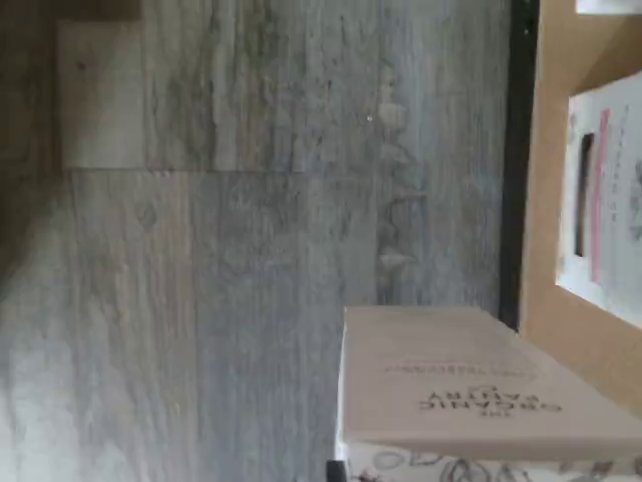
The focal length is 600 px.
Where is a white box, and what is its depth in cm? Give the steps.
Pixel: (600, 220)
Edges: (599, 88), (599, 306)
Apparent size = 306 - 88 = 218 px
Actual size ≈ 11.9 cm
Distance from the camera = focal length × actual size / apparent size = 600 × 11.9 / 218 = 32.8 cm
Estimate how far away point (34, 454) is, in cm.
49.5
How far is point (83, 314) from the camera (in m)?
0.477
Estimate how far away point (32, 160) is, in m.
0.461
